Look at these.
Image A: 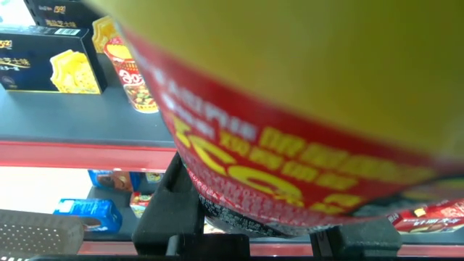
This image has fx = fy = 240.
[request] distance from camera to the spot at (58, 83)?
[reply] ~38.5 cm
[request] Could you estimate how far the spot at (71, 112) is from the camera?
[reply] ~37.4 cm
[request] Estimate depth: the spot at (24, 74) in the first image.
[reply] ~37.0 cm
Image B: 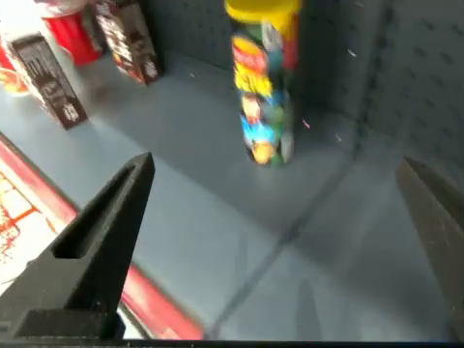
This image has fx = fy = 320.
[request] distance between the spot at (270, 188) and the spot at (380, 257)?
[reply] ~15.5 cm
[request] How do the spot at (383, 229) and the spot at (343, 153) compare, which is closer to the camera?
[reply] The spot at (383, 229)
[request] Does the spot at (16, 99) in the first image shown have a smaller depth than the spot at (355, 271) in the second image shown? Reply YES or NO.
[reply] NO
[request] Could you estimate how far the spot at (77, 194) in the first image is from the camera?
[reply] ~67.2 cm
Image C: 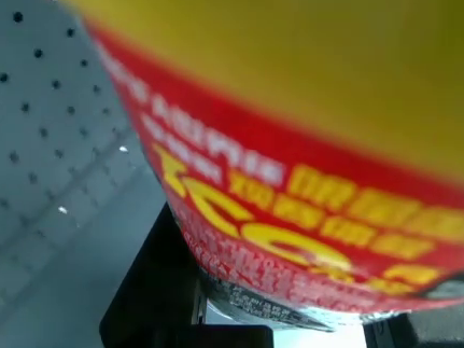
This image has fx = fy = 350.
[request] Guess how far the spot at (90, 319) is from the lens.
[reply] ~28.7 cm
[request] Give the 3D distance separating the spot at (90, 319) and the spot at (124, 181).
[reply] ~12.3 cm
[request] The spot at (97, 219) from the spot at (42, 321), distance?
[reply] ~9.2 cm
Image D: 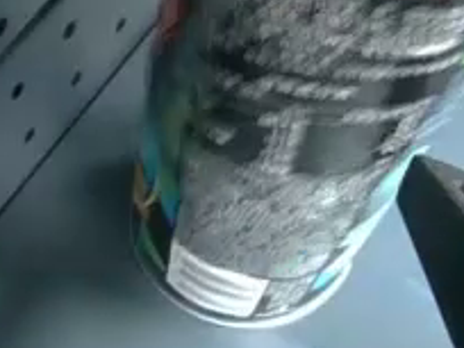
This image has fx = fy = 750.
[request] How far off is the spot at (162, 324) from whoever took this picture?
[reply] ~21.7 cm
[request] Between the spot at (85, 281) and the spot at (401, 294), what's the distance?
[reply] ~9.0 cm
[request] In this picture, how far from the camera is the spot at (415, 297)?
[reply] ~23.1 cm
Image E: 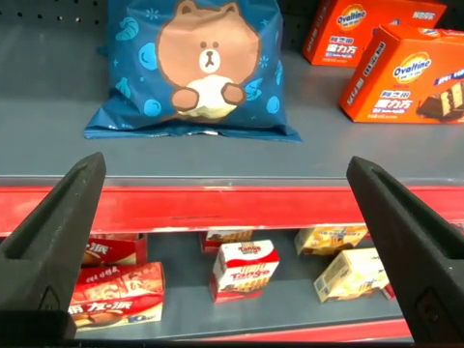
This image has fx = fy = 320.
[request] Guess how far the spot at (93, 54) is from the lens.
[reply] ~39.6 cm
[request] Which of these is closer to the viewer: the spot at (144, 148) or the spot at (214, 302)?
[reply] The spot at (144, 148)
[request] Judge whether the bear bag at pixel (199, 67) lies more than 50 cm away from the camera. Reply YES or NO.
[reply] NO
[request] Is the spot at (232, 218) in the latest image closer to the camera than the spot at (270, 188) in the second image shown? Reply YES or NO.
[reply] YES
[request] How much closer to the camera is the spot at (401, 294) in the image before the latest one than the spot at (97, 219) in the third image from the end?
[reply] 10.2 cm
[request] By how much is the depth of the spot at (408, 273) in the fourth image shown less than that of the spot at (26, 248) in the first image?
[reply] 8.9 cm
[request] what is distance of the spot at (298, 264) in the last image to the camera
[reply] ~73.7 cm
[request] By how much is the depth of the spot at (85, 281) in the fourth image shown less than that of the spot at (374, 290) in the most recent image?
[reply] 48.5 cm
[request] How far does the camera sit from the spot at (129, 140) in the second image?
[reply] ~52.5 cm
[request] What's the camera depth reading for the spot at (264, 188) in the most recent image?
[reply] ~29.2 cm
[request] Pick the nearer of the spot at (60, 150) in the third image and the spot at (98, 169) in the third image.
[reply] The spot at (60, 150) in the third image
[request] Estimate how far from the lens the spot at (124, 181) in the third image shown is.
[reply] ~34.5 cm
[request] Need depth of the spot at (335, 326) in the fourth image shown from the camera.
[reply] ~22.3 cm
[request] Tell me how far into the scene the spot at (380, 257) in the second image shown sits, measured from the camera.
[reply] ~33.3 cm
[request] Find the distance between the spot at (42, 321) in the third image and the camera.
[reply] ~28.6 cm
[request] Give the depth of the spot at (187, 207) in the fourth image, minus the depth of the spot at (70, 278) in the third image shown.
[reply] -14.8 cm
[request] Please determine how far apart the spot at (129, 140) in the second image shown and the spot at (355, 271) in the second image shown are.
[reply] ~39.0 cm
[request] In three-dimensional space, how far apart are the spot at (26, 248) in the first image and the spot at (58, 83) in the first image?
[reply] ~24.5 cm
